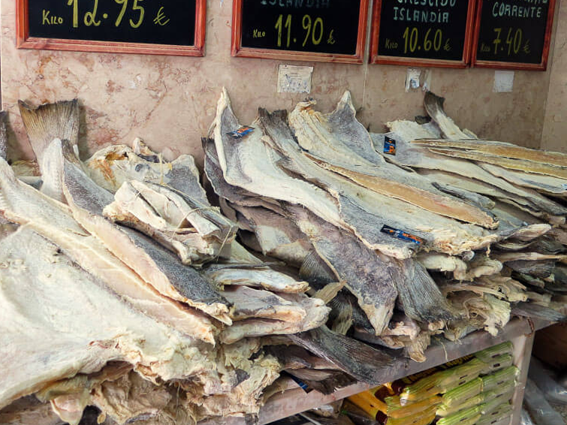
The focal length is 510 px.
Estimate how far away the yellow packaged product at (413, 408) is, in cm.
154.5
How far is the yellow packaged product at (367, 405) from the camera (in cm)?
153.9
